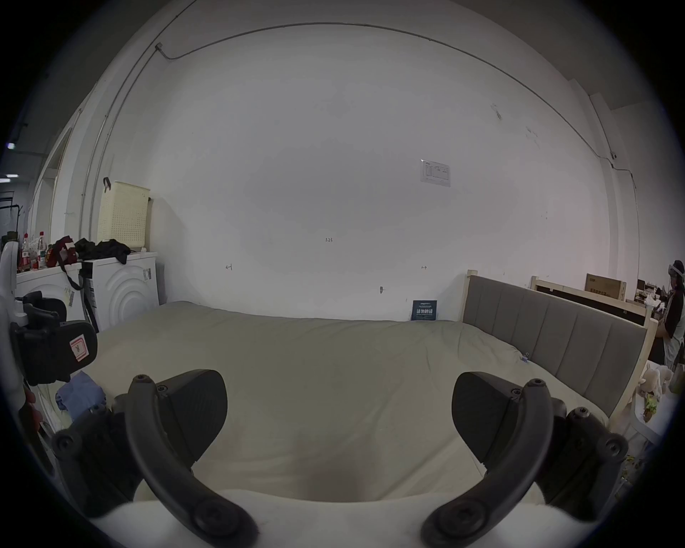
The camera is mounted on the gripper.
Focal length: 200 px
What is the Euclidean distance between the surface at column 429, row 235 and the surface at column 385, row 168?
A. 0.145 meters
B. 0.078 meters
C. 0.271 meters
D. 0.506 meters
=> D. 0.506 meters
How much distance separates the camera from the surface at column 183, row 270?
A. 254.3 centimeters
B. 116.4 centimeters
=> B. 116.4 centimeters
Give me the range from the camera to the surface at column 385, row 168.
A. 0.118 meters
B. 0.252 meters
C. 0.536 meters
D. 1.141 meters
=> D. 1.141 meters
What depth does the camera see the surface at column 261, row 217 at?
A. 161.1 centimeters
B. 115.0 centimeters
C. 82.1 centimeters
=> B. 115.0 centimeters
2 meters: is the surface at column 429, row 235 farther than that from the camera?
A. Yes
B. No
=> B. No
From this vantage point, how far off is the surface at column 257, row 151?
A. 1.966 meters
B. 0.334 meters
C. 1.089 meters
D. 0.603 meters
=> C. 1.089 meters
